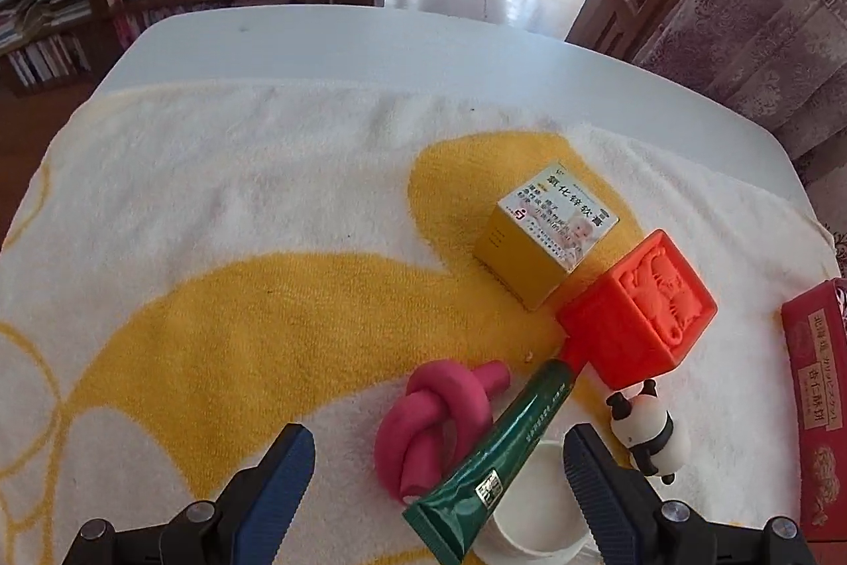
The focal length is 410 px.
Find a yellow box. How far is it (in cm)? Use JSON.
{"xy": [542, 239], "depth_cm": 17.0}
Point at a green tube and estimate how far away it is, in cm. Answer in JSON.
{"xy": [502, 454], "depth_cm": 13.5}
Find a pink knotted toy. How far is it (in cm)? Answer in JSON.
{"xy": [433, 431], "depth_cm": 16.0}
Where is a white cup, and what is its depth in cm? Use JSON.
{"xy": [532, 544], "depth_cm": 14.2}
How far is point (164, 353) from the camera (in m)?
0.164
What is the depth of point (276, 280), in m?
0.187
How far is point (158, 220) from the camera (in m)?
0.185
